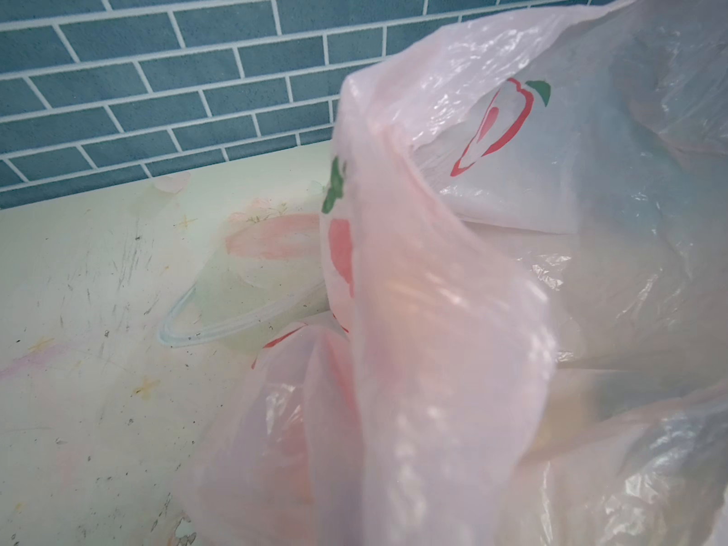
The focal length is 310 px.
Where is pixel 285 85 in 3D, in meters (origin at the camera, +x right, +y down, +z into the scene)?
(-0.120, -0.265, 0.487)

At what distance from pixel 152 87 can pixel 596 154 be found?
51.3 cm

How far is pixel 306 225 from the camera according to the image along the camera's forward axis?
0.411 m

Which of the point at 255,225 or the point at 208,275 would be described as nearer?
the point at 208,275

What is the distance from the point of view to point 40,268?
37.2 centimetres

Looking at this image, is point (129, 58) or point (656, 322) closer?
point (656, 322)

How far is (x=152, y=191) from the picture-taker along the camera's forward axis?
1.497 ft

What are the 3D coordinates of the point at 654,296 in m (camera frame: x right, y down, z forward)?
(0.192, 0.015, 0.200)

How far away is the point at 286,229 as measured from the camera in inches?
16.02

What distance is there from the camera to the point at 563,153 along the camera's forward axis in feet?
0.633

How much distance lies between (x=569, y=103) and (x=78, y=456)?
1.421 ft

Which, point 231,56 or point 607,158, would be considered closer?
point 607,158

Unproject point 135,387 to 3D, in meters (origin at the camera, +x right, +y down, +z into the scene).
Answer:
(-0.219, 0.103, 0.287)

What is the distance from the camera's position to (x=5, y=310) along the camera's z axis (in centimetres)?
33.6

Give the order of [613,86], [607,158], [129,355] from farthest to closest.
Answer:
1. [129,355]
2. [607,158]
3. [613,86]

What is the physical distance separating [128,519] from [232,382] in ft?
0.382

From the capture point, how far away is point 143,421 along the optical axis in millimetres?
270

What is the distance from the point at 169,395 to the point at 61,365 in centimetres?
12.2

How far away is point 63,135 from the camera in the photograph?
0.424 metres

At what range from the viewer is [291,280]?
35.8 cm

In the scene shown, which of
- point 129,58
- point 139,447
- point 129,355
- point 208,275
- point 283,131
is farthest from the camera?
point 283,131

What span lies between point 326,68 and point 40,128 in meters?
0.386

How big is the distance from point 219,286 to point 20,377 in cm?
19.5
